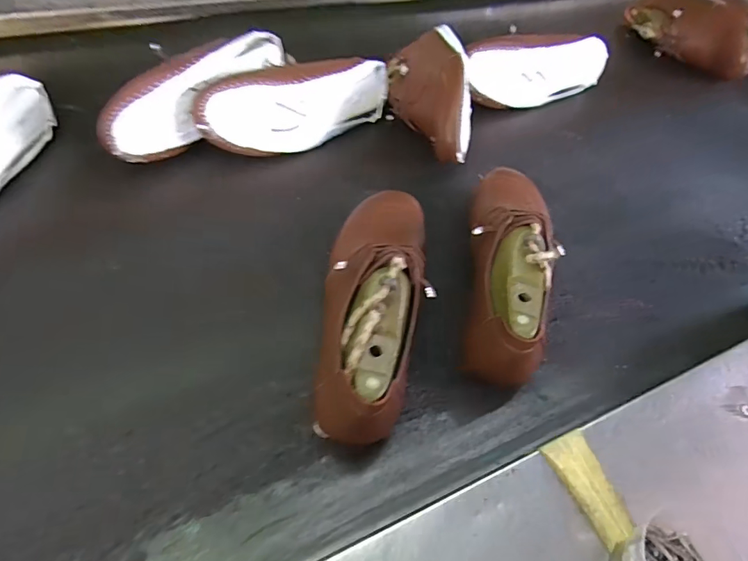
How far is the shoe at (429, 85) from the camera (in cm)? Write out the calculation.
Edge pixels: (440, 24), (444, 162)
Real span across the view ~ 16.9 cm
Apparent span = sqrt((444 - 440)**2 + (162 - 24)**2) = 138 px
Focal length ~ 470 px
Distance = focal length * real span / apparent span = 470 * 16.9 / 138 = 57.6 cm
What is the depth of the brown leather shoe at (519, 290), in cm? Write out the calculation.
Edge pixels: (519, 172), (508, 386)
Real span across the view ~ 19.3 cm
Apparent span = sqrt((519 - 508)**2 + (386 - 172)**2) = 214 px
Distance = focal length * real span / apparent span = 470 * 19.3 / 214 = 42.4 cm
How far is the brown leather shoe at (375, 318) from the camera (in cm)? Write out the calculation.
Edge pixels: (390, 190), (363, 445)
Real span across the view ~ 20.9 cm
Apparent span = sqrt((390 - 363)**2 + (445 - 190)**2) = 256 px
Distance = focal length * real span / apparent span = 470 * 20.9 / 256 = 38.4 cm
